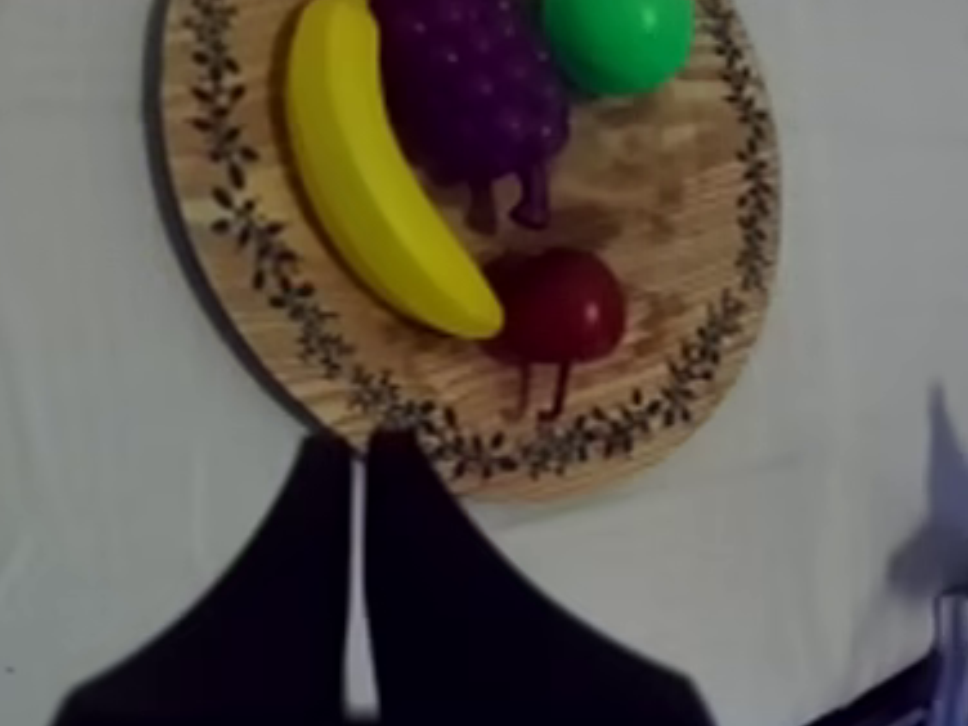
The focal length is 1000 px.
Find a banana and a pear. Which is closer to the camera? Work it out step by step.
Banana: pixel (395, 243), depth ≈ 37.0 cm
Pear: pixel (619, 6), depth ≈ 40.9 cm
Compare the depths: 37.0 < 40.9
Answer: banana
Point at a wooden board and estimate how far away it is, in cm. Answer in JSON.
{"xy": [665, 168], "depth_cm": 47.7}
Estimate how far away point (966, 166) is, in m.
0.615
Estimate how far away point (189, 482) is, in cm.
35.9
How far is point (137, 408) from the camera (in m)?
0.356
